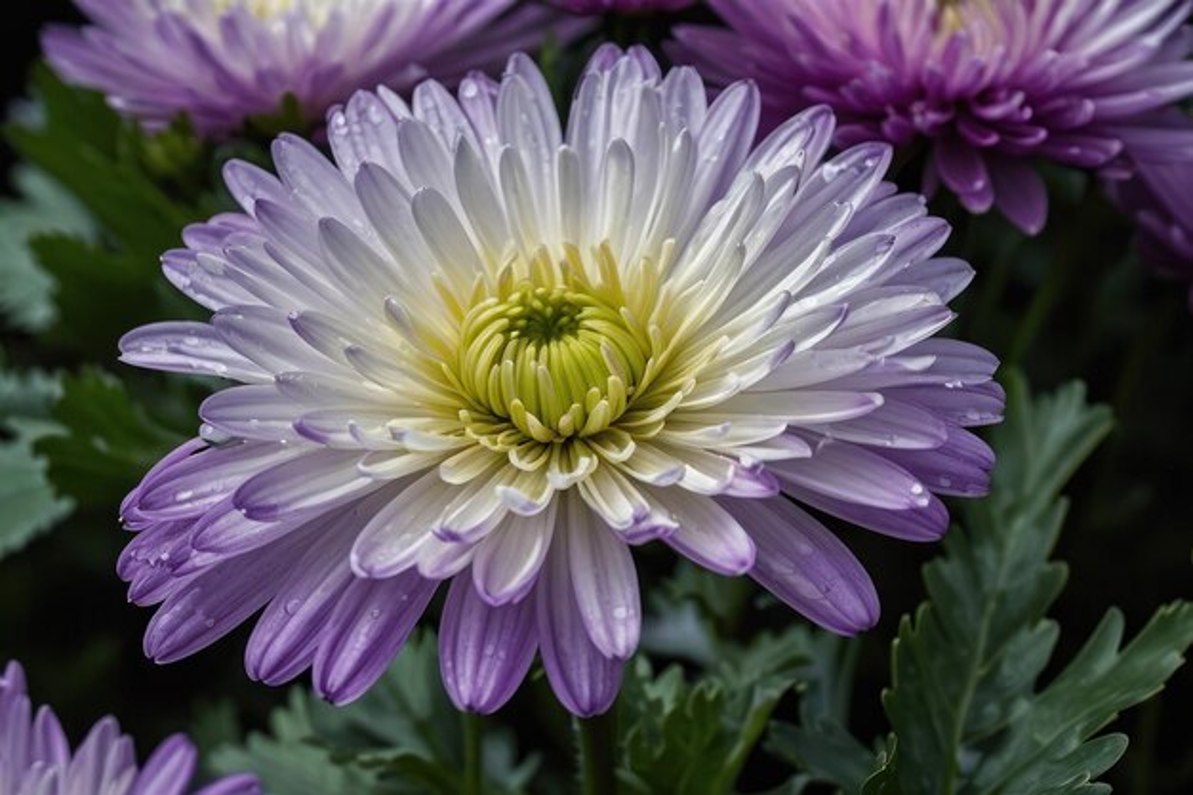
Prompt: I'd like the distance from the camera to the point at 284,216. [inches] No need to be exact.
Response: Roughly 12 in.

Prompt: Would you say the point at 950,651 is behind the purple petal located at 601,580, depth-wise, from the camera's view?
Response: yes

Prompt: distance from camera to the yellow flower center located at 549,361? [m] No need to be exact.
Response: The yellow flower center located at 549,361 sits about 0.32 m away.

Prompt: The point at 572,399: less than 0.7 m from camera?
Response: yes

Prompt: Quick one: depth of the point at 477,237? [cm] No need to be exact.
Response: It's about 33 cm away.

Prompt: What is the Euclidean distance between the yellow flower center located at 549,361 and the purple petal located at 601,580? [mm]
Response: About 36 mm apart.

